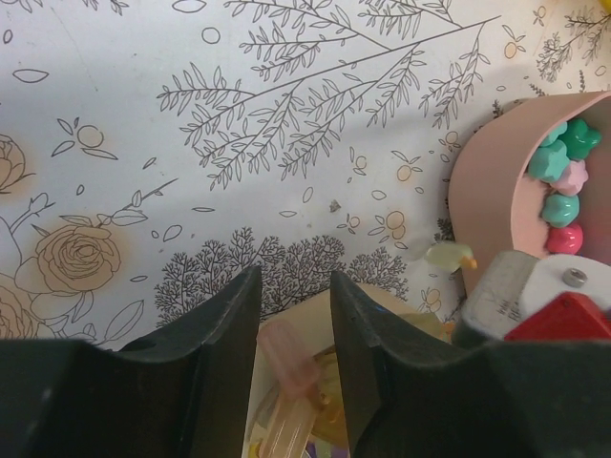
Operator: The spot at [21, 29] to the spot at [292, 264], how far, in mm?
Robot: 127 millimetres.
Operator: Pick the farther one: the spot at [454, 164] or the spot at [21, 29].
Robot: The spot at [454, 164].
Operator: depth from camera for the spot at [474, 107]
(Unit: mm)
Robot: 193 millimetres.
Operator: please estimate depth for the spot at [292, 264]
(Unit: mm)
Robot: 173 millimetres.
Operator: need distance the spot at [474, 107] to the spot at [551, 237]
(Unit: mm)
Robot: 110 millimetres.
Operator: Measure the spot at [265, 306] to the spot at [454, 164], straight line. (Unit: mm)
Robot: 119 millimetres.
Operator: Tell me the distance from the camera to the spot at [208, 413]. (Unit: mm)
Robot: 71 millimetres.
